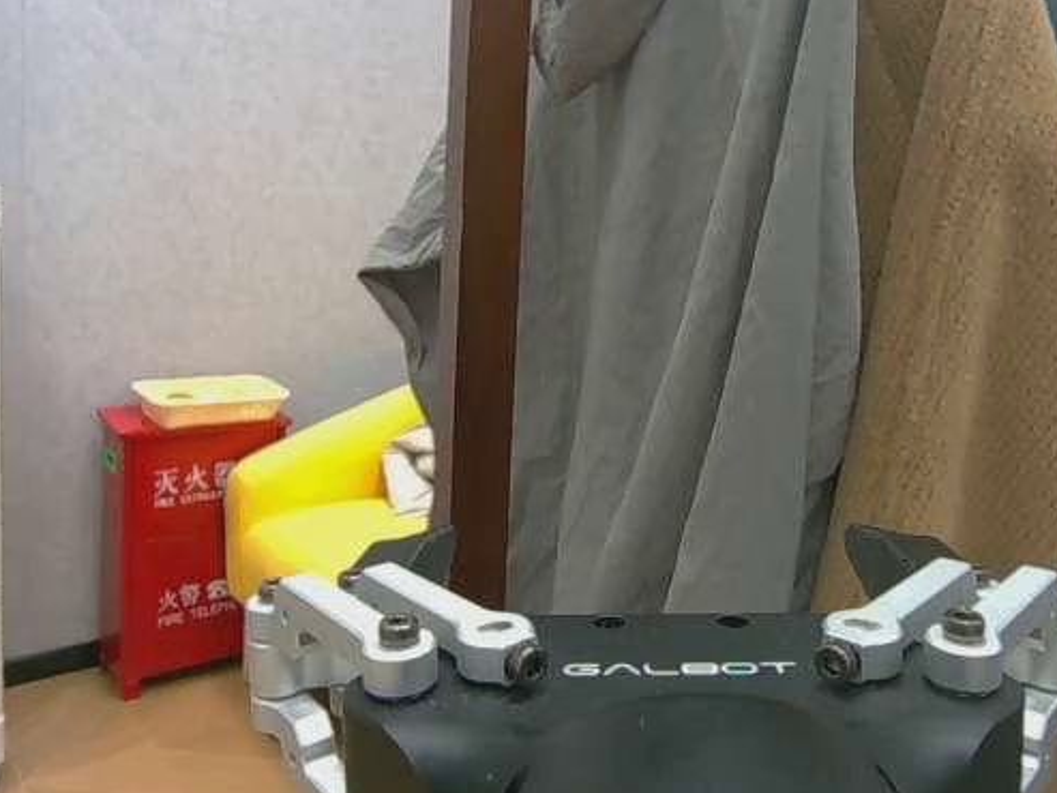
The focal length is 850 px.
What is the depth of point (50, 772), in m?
1.376
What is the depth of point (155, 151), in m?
1.871
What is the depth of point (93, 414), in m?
1.817
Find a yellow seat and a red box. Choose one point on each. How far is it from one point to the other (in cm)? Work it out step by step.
Yellow seat: pixel (324, 500), depth ≈ 168.9 cm
Red box: pixel (185, 539), depth ≈ 166.6 cm
Gap across the image ≈ 28.1 cm
Depth gap = 168.9 - 166.6 = 2.3 cm
Straight-line distance = sqrt(gap across the image^2 + depth gap^2) = sqrt(28.1^2 + 2.3^2) = 28.2 cm
